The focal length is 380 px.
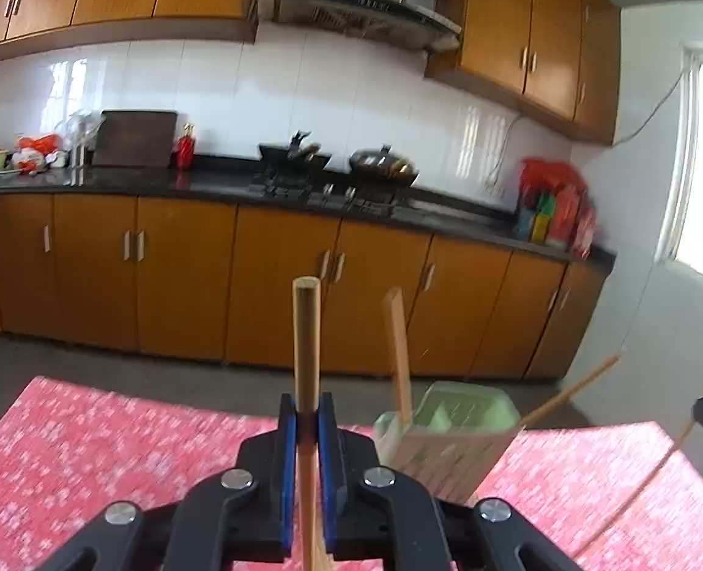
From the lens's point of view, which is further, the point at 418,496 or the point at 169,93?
the point at 169,93

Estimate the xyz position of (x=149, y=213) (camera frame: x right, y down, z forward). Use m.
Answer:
(-0.717, -0.271, 1.200)

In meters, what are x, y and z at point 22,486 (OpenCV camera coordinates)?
(-0.328, 0.200, 0.227)

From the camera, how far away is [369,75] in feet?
5.606

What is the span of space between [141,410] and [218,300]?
3.372 ft

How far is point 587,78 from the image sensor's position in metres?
1.541

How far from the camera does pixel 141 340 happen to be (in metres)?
1.377

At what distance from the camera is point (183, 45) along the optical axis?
4.760ft

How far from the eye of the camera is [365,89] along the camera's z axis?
5.682 ft

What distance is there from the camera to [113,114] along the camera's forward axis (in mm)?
1434

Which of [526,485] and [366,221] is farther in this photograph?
[366,221]

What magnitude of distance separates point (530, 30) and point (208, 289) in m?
1.955

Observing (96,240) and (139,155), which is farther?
(139,155)

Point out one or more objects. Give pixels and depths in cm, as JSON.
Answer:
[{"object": "red flowered cloth", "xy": [63, 466], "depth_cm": 27.6}, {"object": "wooden chopstick", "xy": [306, 343], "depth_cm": 9.7}, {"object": "pale green perforated utensil holder", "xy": [449, 435], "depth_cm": 29.4}]

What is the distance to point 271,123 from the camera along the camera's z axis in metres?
1.699

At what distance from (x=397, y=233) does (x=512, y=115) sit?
1.233 meters

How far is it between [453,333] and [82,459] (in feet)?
5.166

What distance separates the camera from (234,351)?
1.487 meters
